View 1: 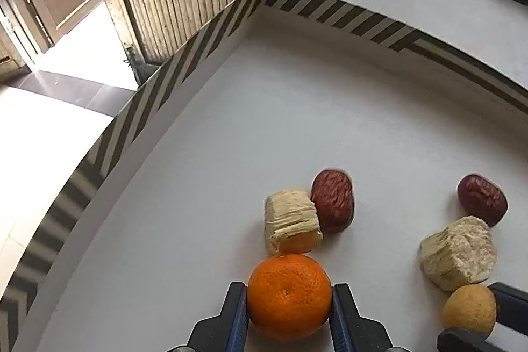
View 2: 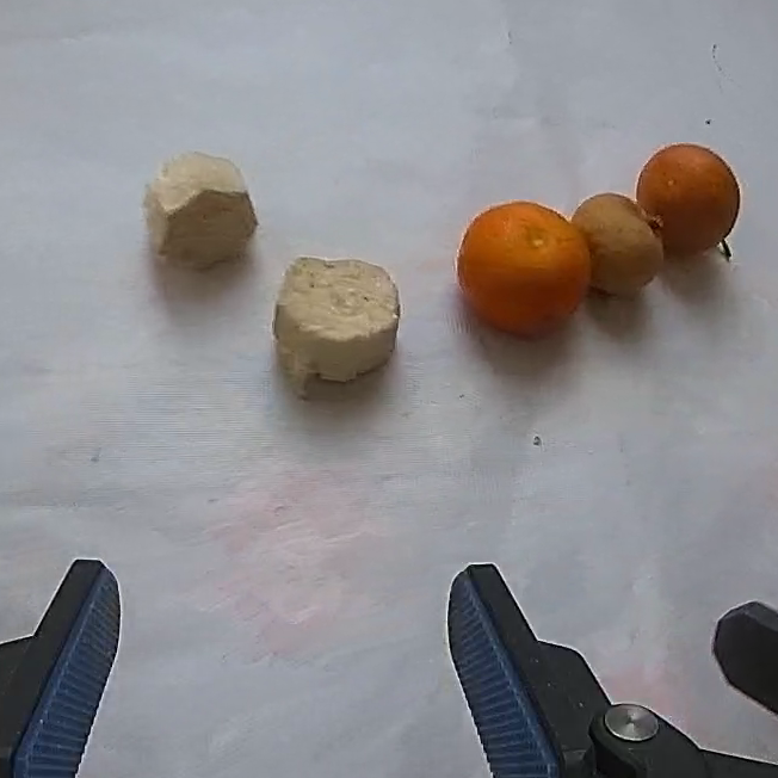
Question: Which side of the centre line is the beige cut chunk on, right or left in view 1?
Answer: Right.

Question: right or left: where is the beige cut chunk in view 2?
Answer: Left.

